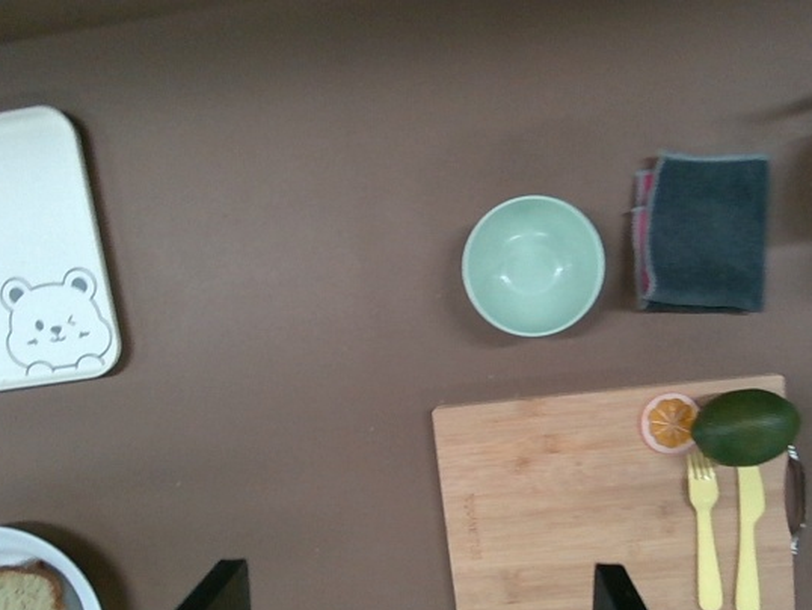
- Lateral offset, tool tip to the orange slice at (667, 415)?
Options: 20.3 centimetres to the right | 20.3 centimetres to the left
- 20.3 centimetres to the right
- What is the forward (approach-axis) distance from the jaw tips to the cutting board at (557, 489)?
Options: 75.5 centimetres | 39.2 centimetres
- 39.2 centimetres
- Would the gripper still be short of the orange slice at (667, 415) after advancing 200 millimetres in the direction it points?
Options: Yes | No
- Yes
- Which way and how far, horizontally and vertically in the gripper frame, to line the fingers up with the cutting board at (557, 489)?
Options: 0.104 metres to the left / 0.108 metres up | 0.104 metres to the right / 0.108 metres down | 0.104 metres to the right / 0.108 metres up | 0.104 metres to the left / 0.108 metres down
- 0.104 metres to the right / 0.108 metres down
